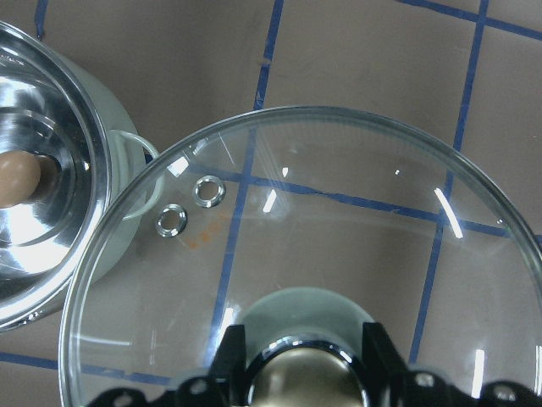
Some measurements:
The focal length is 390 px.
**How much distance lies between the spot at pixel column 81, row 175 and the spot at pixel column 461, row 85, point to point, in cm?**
approx 42.4 centimetres

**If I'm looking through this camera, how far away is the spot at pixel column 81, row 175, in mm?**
Somewhere near 374 millimetres.

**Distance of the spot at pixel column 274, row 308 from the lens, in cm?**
Looks like 15.2 centimetres.

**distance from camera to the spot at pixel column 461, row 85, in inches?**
Roughly 18.0 inches.

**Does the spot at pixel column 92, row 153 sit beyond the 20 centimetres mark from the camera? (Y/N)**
Y.

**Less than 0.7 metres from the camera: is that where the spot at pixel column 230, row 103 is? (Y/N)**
Y.

